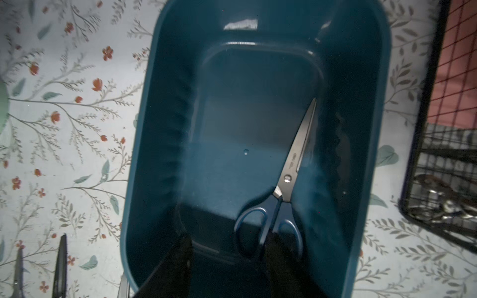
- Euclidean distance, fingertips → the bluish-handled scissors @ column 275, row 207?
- The straight-line distance between the gripper tips and the bluish-handled scissors @ column 275, row 207 is 3.5 in.
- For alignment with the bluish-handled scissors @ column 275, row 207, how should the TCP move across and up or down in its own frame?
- To line the gripper up with the bluish-handled scissors @ column 275, row 207 in its own frame, it should move 1.7 in to the right and 1.6 in down.
